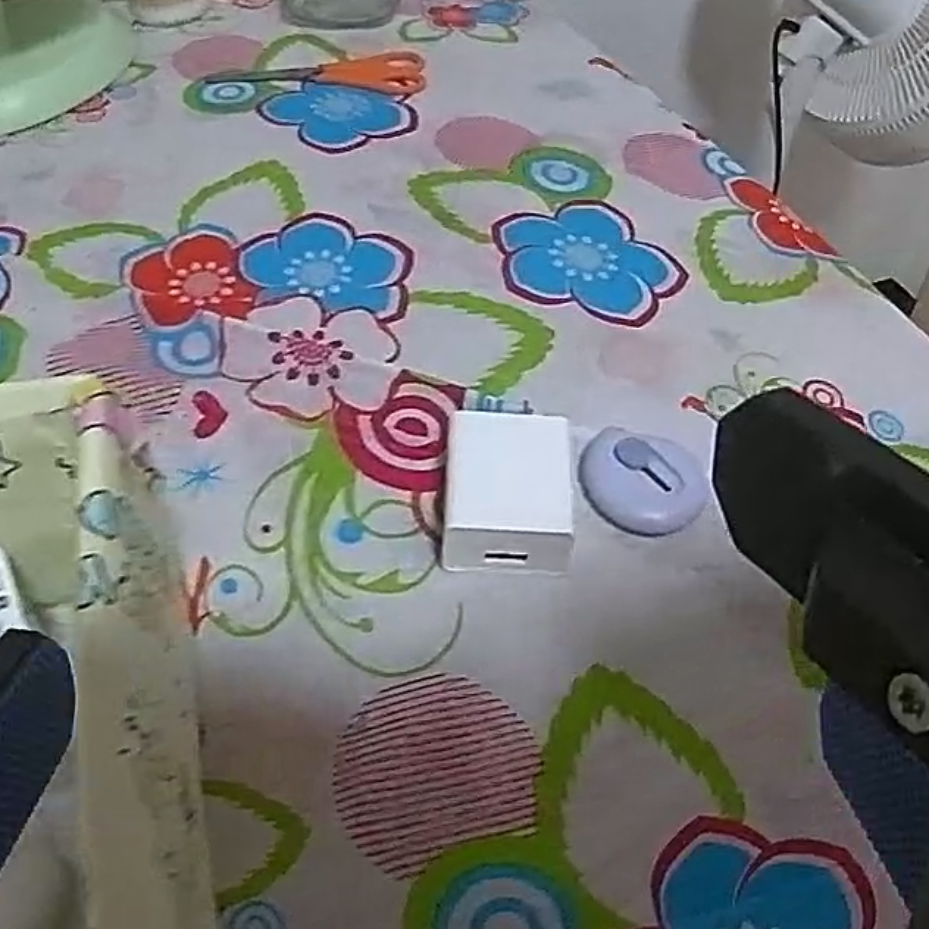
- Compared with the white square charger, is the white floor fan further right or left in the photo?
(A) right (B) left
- A
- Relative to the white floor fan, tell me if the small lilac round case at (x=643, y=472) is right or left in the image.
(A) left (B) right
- A
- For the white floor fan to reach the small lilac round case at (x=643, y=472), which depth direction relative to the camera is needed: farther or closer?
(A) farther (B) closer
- B
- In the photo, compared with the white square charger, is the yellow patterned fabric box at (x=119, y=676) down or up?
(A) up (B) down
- B
